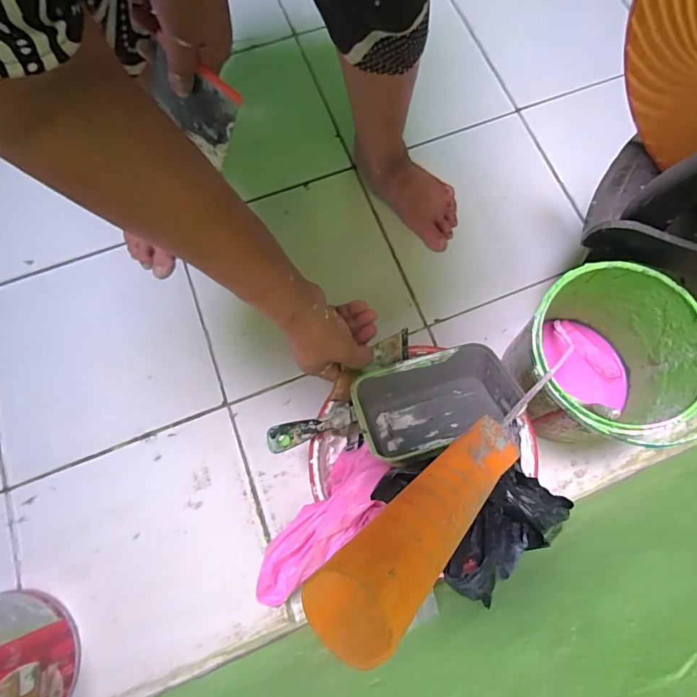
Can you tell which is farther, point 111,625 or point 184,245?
point 111,625

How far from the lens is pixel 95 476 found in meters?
0.621

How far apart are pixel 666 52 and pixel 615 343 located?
33.5 centimetres

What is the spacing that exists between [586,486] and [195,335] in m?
0.611

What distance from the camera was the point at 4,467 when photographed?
63.9 cm

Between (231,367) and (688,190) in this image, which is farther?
(231,367)

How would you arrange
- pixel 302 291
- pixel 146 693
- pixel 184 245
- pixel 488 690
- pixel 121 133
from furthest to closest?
pixel 146 693
pixel 302 291
pixel 184 245
pixel 121 133
pixel 488 690

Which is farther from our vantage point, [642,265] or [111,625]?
[111,625]

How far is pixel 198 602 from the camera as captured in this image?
55.0 centimetres

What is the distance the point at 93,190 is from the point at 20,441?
518 millimetres

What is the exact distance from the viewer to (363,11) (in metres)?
0.417

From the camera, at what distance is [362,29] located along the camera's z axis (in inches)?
17.24

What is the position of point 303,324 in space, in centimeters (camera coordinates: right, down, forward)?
(-3.7, -2.1, 38.1)

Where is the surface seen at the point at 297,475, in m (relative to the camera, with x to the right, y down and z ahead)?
(-0.065, 0.178, 0.586)

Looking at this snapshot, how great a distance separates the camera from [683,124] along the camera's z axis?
0.374 m

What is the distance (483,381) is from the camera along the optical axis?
1.601 feet

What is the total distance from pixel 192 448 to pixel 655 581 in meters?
0.551

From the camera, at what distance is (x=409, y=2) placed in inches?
16.65

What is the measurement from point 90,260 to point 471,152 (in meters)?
0.662

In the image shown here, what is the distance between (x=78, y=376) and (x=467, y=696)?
0.660m

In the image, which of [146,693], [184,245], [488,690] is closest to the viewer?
[488,690]

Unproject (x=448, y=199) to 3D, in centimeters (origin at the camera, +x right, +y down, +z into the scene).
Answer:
(16.6, -24.1, 65.7)

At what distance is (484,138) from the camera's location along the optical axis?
730 mm
